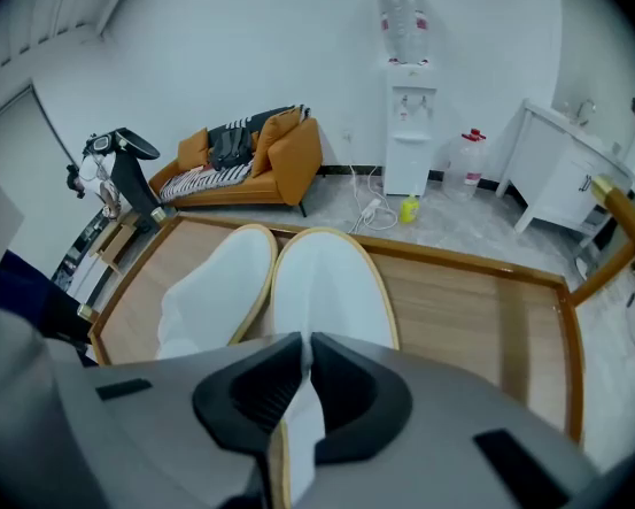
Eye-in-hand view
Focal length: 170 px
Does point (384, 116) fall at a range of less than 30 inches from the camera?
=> no
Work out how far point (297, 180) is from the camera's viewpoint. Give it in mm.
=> Depth: 1034 millimetres.
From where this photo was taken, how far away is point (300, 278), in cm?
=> Its depth is about 15.4 centimetres.
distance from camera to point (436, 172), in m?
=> It's 1.166 metres away.
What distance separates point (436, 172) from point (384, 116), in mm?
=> It's about 614 millimetres.
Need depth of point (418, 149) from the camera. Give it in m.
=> Looks like 0.878 metres.
